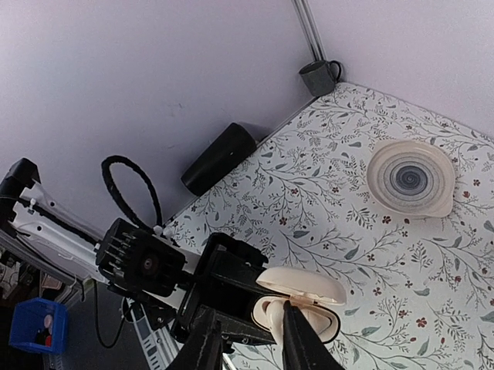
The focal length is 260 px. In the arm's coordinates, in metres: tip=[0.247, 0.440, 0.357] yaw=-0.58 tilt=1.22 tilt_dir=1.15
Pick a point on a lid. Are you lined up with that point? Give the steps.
Lid: at (301, 284)
Where the gripper would land if lowered straight down: (342, 356)
Error right in the picture ≈ 0.013 m (as if seen from straight overhead; perspective puts the point's pixel left of the landing spot)
Error up in the picture ≈ 0.024 m
Picture right, in the arm's axes = (cos(yaw), sin(yaw)) = (cos(-0.58), sin(-0.58)) = (0.836, -0.548)
Picture up, in the arm's axes = (-sin(yaw), cos(yaw)) = (0.548, 0.836)
Move = error right × picture right + error up × picture up = 0.013 × (0.836, -0.548) + 0.024 × (0.548, 0.836) = (0.024, 0.013) m
Target = tip + move = (0.247, 0.440) + (0.024, 0.013) = (0.271, 0.453) m
Distance to move = √(0.024² + 0.013²) = 0.027 m
Lined up (within 0.02 m)? 0.027 ≥ 0.02, so no
